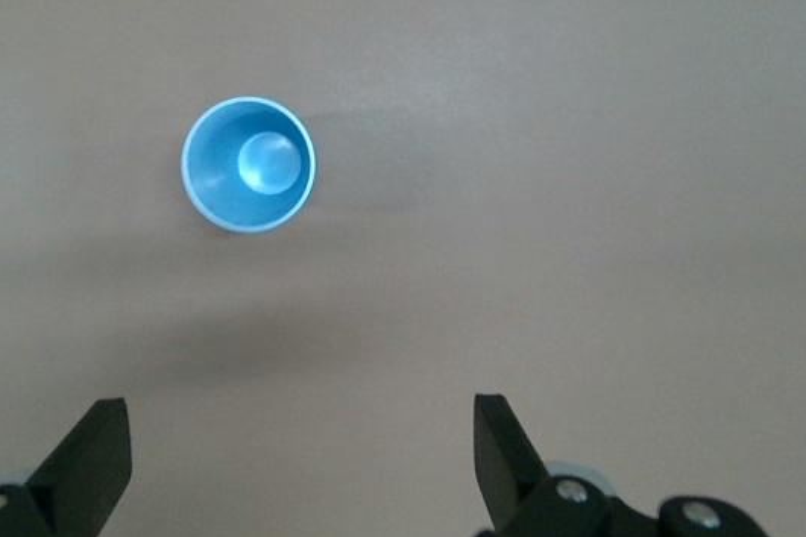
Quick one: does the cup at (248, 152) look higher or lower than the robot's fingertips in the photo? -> The cup at (248, 152) is higher in the photo.
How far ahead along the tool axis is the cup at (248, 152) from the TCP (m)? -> 0.290 m or so.
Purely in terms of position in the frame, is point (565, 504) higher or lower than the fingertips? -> Point (565, 504) is lower in the frame.
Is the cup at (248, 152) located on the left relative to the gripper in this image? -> yes
